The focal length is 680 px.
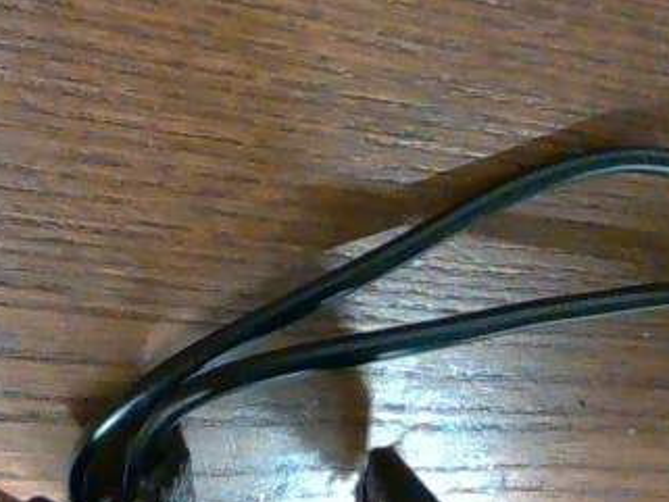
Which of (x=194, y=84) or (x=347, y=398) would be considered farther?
(x=347, y=398)

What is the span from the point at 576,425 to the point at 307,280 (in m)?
0.051

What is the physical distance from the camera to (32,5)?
0.217 ft

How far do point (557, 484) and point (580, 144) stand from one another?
0.058 meters

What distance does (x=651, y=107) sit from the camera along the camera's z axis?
0.086 metres

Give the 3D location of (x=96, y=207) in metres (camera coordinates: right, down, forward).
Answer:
(-0.027, -0.005, 0.076)

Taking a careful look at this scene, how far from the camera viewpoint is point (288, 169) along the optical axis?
0.080 meters

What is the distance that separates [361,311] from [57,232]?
3.9 centimetres

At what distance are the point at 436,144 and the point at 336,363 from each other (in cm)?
3.1

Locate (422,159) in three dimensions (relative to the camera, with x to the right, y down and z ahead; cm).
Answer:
(1.0, -1.1, 8.3)

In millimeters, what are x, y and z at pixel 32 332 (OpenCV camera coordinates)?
(-37, 10, 81)

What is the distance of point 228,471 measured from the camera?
0.097 metres

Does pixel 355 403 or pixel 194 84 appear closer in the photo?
pixel 194 84

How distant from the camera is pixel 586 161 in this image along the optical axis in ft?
0.281

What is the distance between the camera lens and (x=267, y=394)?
0.093 metres

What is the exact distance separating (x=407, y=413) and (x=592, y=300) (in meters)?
0.030

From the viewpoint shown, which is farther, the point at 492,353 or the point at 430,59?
the point at 492,353

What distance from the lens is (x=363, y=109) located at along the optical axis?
0.078 meters

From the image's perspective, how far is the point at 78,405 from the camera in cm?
8.7

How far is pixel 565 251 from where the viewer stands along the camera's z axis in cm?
9.3

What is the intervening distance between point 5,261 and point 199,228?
23 mm
